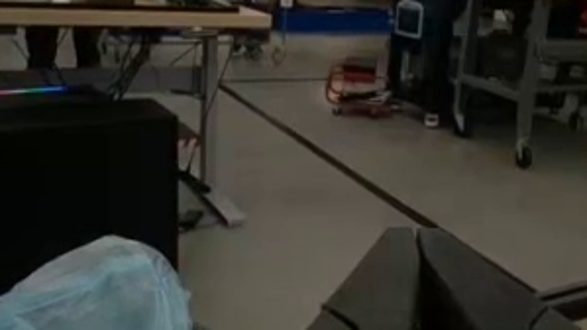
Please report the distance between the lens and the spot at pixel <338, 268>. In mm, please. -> 2301
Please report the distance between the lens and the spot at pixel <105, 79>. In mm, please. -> 2353
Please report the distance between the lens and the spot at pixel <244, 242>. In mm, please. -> 2472
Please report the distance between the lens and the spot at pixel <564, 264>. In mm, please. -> 2387
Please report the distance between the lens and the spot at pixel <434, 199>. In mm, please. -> 2944
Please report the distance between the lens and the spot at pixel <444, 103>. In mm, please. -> 3970
